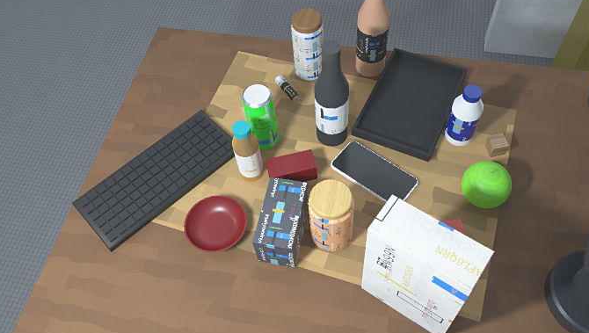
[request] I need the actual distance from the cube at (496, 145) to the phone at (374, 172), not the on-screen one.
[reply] 224 millimeters
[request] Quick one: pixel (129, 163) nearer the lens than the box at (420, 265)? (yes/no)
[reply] no
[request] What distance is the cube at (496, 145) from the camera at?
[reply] 964 millimeters
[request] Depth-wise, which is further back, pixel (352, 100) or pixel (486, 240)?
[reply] pixel (352, 100)
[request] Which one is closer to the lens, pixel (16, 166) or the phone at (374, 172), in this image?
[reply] the phone at (374, 172)
